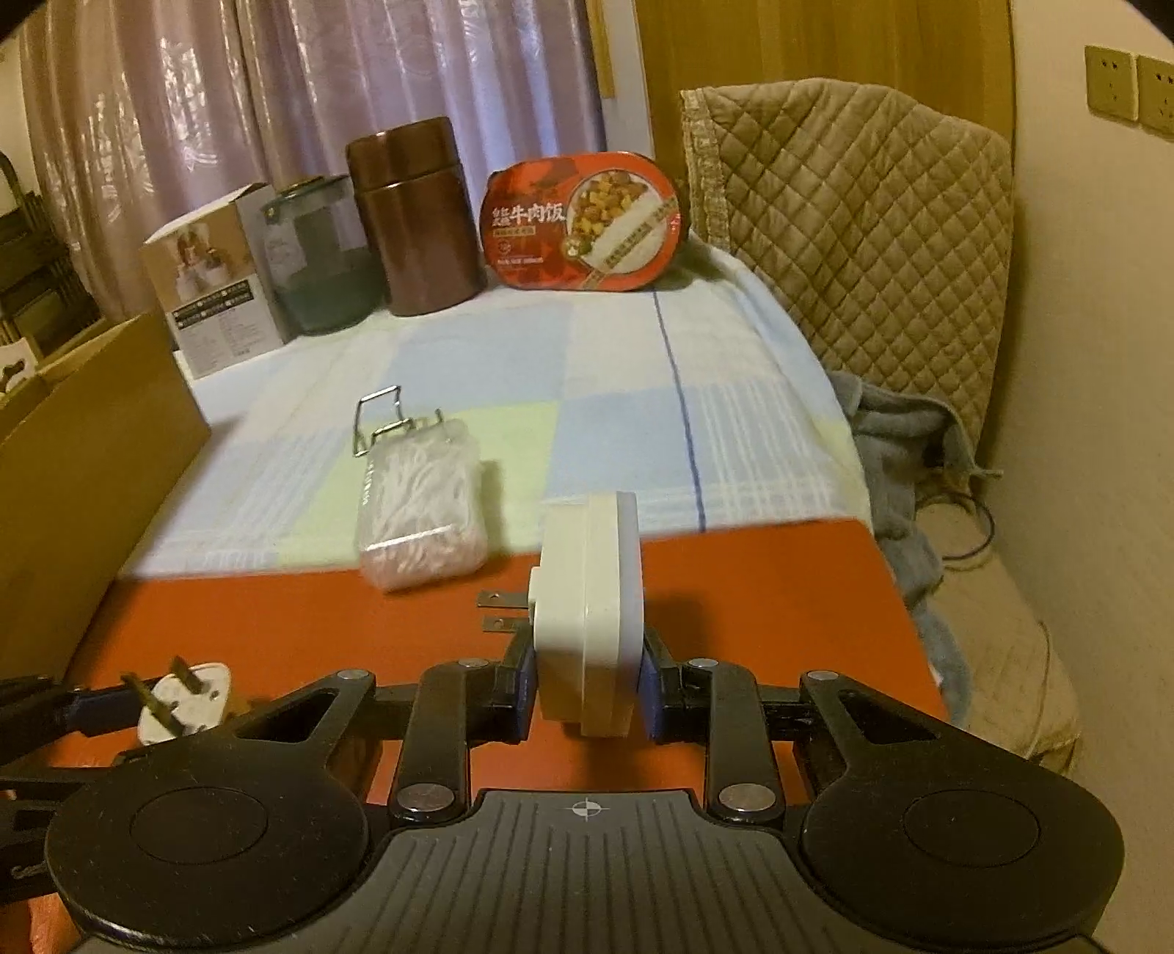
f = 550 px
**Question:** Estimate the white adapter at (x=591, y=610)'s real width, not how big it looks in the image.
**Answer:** 1.0 in.

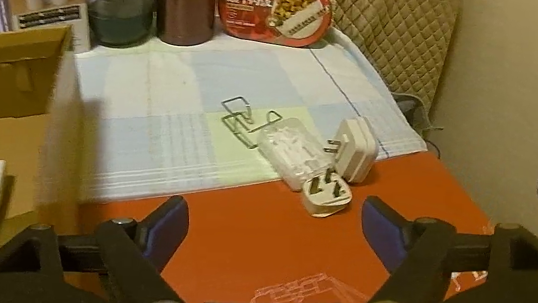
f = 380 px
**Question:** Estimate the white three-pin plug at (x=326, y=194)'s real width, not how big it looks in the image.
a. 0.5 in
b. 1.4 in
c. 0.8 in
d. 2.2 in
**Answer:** d.

